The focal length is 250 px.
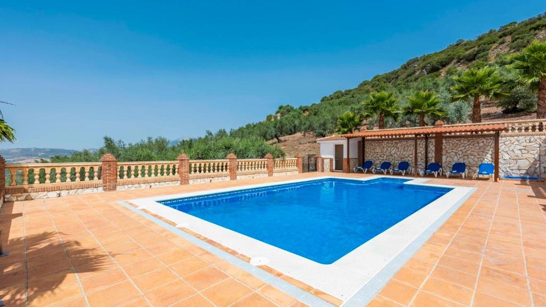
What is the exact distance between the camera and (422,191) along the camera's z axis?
11.4 metres

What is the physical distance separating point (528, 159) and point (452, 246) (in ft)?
46.7

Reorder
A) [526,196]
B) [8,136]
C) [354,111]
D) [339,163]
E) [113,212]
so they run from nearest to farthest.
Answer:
[8,136] → [113,212] → [526,196] → [339,163] → [354,111]

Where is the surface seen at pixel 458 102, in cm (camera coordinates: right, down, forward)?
(1691, -463, 2231)

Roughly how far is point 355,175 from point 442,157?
5.64m

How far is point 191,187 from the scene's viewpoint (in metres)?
11.7

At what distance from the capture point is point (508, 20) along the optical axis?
45969 mm

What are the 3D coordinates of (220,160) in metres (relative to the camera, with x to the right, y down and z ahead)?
(-3.03, 0.42, 14.15)

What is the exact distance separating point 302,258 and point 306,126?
32765 millimetres

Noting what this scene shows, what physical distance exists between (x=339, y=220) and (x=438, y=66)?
50766 mm

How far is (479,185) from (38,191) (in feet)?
59.1

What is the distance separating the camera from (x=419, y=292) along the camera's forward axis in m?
2.75

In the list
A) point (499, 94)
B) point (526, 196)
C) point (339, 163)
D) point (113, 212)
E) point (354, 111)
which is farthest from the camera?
point (354, 111)

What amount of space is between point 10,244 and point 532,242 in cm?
912

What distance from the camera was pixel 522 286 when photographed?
9.49 feet

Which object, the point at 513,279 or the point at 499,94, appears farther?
the point at 499,94

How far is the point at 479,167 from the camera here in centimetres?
1399

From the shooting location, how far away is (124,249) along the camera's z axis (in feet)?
13.4

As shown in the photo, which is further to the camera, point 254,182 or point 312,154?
point 312,154

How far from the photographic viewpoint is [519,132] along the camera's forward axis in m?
13.6

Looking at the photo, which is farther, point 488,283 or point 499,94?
point 499,94

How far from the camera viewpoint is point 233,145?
17156mm

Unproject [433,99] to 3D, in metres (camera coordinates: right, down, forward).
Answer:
(12.02, -4.01, 18.33)
